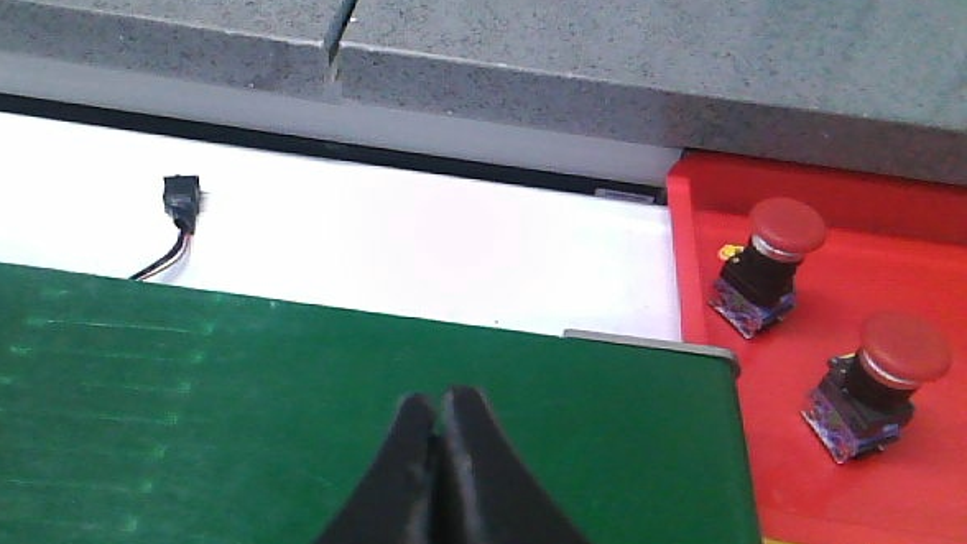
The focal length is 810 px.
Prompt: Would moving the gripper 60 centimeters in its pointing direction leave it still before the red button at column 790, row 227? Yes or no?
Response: no

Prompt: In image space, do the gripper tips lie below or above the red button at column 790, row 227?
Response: The gripper tips appear below the red button at column 790, row 227 in the image.

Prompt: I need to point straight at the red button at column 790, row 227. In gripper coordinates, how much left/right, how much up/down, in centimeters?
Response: It's 17.3 centimeters right and 6.9 centimeters down.

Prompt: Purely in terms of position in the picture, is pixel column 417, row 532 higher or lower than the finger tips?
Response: Pixel column 417, row 532 is lower in the picture.

